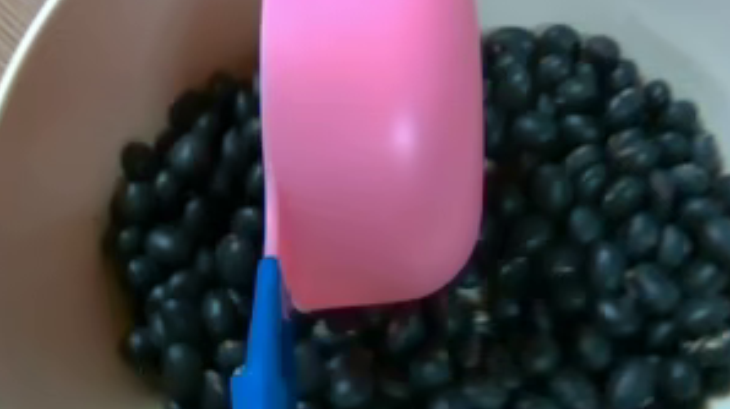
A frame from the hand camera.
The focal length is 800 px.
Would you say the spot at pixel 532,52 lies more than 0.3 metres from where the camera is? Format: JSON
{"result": false}
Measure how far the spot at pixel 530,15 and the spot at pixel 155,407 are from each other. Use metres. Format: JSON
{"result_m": 0.125}
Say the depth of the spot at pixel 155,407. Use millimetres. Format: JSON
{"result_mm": 171}
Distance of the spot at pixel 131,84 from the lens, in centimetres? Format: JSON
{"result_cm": 17.3}
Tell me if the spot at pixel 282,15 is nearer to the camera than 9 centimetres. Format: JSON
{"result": false}
